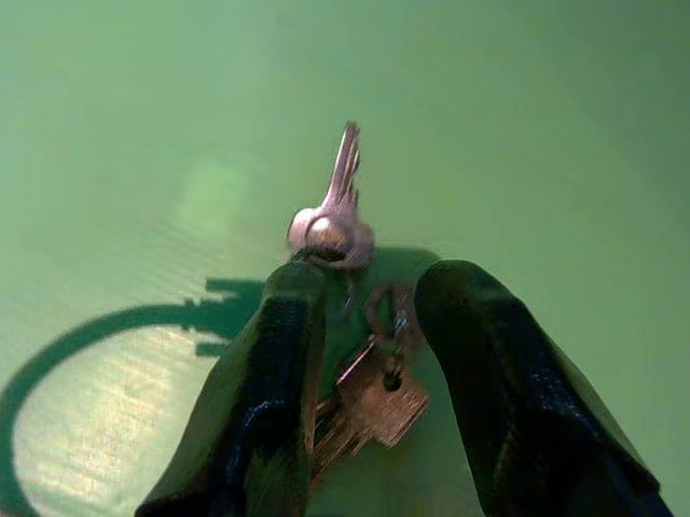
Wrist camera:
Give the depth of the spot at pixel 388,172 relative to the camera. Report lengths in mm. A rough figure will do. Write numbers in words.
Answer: One hundred forty millimetres
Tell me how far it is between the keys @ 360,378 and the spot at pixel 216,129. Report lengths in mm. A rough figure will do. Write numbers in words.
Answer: Eighty-five millimetres
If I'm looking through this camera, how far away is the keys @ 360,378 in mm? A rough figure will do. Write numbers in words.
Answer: One hundred fifteen millimetres
